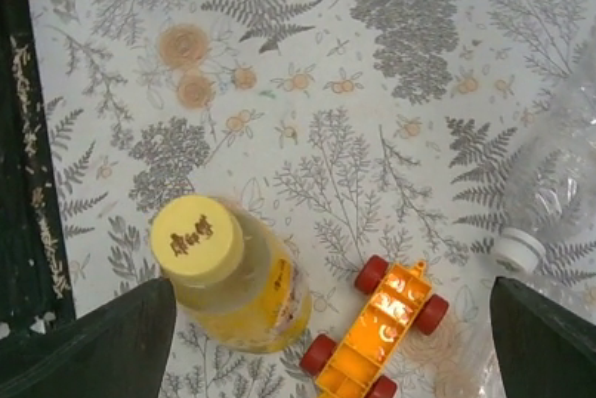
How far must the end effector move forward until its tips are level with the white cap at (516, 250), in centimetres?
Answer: 14.3cm
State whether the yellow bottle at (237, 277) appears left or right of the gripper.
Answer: Left
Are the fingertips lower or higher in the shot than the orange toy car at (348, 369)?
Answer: Higher
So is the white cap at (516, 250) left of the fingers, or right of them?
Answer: Right
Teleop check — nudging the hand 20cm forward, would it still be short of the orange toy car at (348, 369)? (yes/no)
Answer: No
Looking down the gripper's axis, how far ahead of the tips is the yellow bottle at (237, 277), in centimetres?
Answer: 3.8cm
